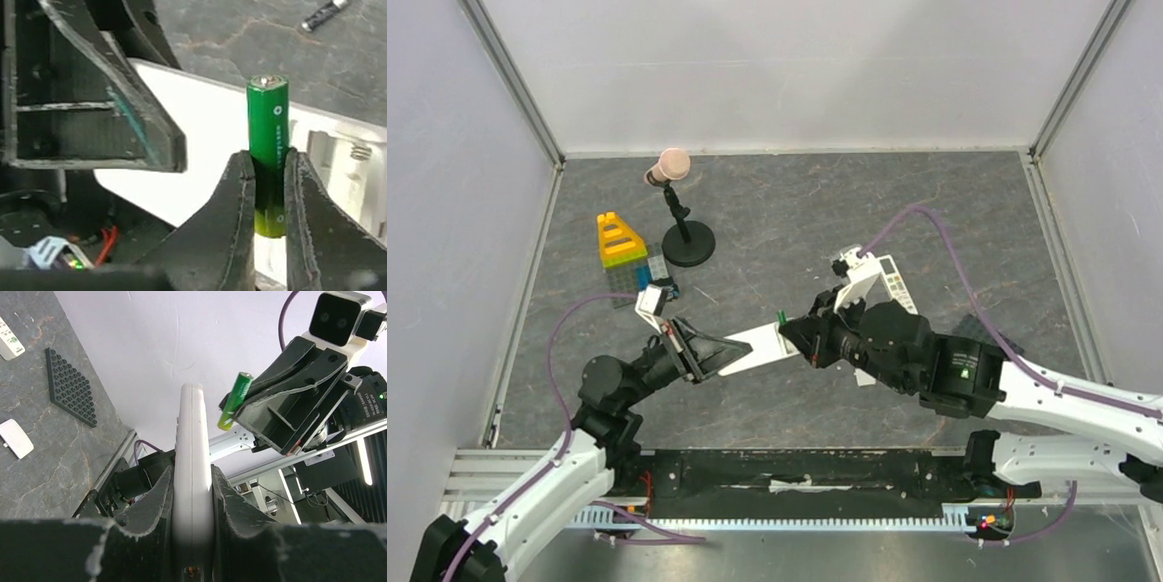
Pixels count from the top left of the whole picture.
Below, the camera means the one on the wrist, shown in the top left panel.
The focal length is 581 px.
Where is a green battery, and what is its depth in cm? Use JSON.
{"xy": [268, 126], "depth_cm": 13.7}
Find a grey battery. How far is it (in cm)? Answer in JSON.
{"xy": [324, 14], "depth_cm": 47.7}
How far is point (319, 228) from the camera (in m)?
0.093
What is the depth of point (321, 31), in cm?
48.1
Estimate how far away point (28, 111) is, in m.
0.231
